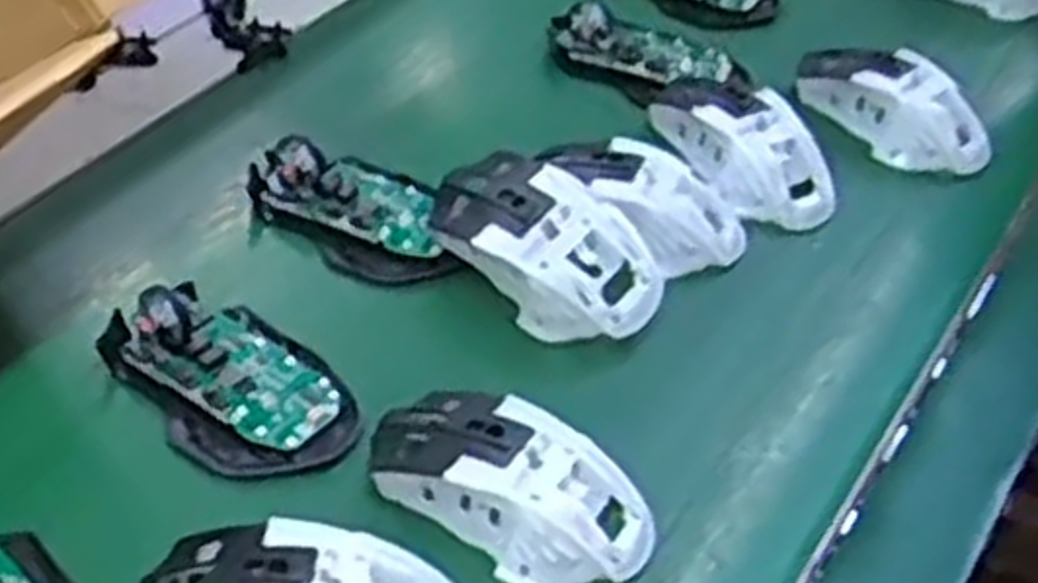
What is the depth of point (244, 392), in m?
0.564
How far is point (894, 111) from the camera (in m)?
0.762
